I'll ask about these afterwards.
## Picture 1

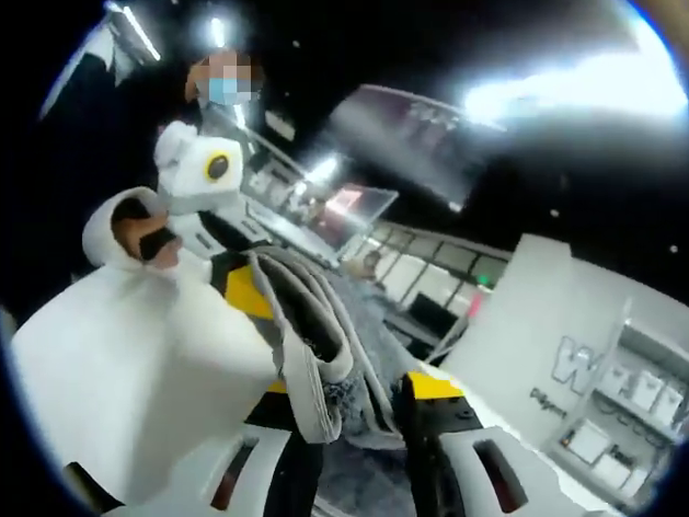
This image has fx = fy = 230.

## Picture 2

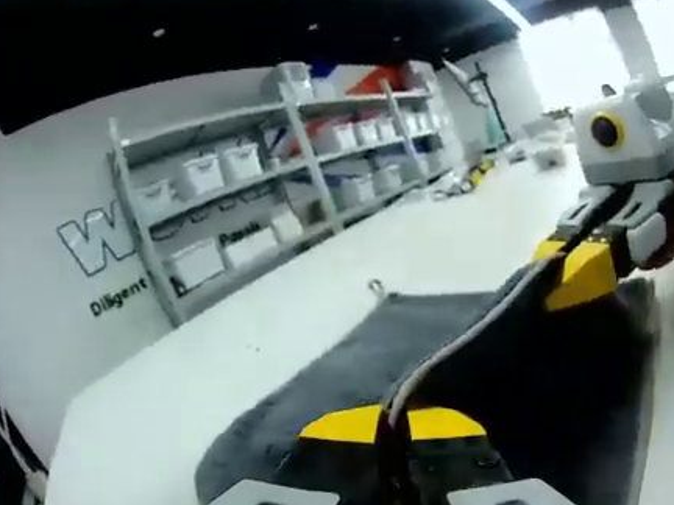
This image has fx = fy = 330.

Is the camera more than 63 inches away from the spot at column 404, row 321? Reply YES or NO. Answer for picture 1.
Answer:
YES
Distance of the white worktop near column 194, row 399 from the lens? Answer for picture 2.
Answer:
about 16.6 inches
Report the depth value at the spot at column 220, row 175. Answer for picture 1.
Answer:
about 6.6 inches
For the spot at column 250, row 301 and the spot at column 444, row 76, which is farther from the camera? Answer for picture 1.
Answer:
the spot at column 444, row 76
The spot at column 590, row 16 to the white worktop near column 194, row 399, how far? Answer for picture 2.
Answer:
about 246.8 inches
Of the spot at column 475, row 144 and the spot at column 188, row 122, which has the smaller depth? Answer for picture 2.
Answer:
the spot at column 188, row 122
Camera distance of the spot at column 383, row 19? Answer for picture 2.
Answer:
about 129.5 inches
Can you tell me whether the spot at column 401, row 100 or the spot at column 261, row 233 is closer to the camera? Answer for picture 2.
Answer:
the spot at column 261, row 233
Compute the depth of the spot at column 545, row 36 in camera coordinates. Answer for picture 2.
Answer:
about 148.9 inches
